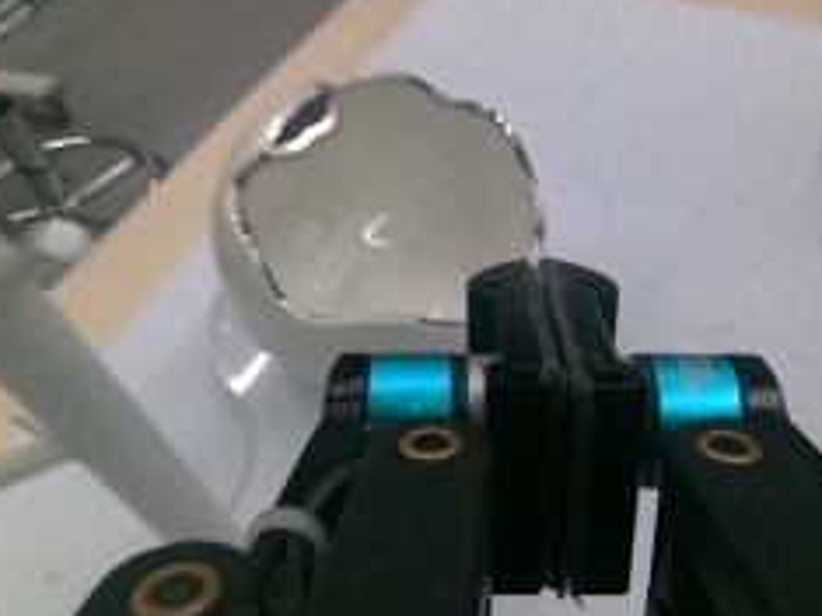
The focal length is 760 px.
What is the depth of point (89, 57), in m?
1.659
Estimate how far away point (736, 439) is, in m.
0.075
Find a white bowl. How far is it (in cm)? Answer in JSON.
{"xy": [379, 201], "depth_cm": 35.6}
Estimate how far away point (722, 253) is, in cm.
38.9
